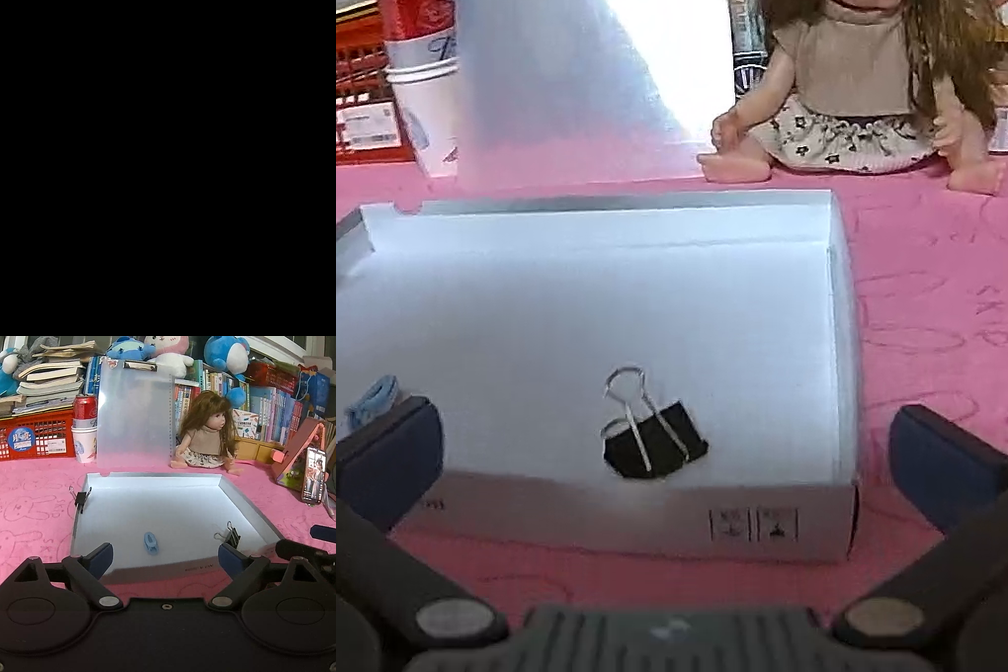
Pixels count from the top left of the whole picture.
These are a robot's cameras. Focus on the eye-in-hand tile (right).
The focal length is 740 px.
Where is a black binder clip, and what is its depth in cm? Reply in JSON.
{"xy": [654, 438], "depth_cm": 26.2}
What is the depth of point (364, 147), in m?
0.681
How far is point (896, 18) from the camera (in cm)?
49.4
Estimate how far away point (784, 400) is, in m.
0.292
